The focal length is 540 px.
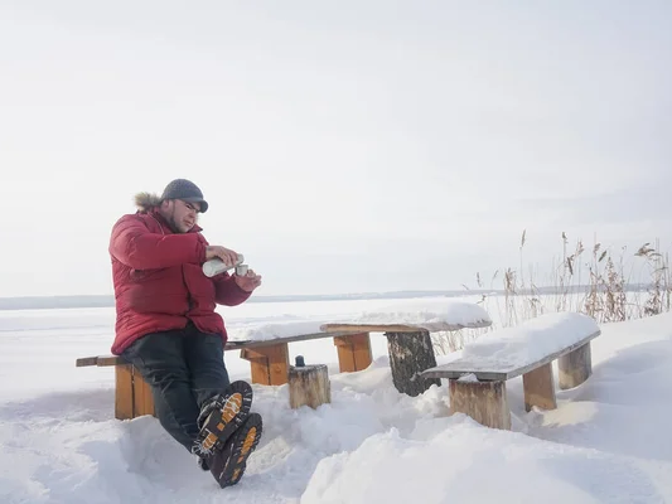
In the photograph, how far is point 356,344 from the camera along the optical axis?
4.67m

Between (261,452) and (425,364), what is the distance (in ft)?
4.92

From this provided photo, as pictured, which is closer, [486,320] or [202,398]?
[202,398]

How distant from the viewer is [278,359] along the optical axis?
3.82 metres

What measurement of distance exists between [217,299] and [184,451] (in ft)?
2.93

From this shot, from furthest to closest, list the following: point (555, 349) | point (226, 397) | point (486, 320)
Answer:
point (486, 320) → point (555, 349) → point (226, 397)

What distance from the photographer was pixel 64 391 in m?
3.50

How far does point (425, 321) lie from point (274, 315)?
11996 millimetres

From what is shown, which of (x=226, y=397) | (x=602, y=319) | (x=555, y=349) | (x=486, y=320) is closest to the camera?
(x=226, y=397)

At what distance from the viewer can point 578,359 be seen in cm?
358

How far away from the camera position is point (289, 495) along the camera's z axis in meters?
2.23

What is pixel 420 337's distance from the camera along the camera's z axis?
3.91 meters

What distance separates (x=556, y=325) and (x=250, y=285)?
1845mm

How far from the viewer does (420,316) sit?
10.8 ft

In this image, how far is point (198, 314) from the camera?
2.92 m

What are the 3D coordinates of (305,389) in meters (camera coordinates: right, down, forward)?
(-0.17, 0.78, 3.05)

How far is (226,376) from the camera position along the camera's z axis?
2.79 meters

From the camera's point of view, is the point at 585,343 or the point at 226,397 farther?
the point at 585,343

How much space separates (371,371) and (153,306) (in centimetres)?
202

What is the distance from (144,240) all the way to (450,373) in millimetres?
1605

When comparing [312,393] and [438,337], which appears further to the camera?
[438,337]

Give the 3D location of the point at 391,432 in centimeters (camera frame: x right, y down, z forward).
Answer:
(23, 74, 219)

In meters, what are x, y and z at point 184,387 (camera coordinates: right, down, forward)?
(-0.72, 0.64, 2.54)
